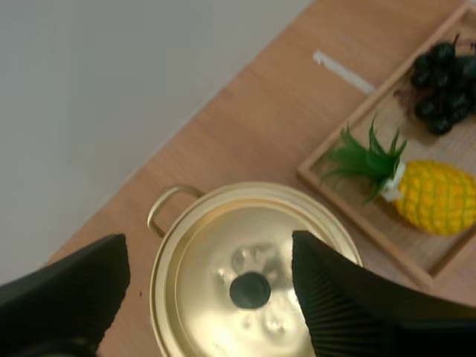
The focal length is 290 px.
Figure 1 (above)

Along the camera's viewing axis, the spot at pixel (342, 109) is 32.5 cm out.
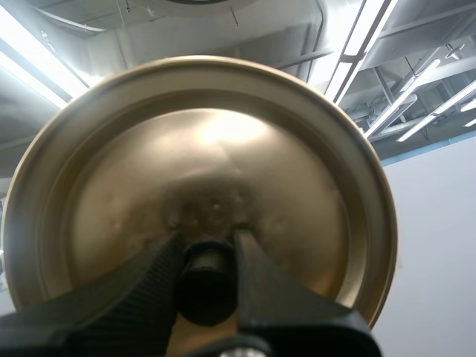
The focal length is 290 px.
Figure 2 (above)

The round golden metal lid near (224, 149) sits 13.6 cm from the camera.
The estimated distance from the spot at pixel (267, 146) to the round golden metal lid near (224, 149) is 2.0 cm.
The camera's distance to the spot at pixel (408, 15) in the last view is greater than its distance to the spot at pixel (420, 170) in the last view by 163.1 cm.
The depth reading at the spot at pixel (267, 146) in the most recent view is 13.7 cm.
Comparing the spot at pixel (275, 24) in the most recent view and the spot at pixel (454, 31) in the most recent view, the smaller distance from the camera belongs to the spot at pixel (275, 24) in the most recent view.
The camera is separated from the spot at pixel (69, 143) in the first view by 25.4 cm.
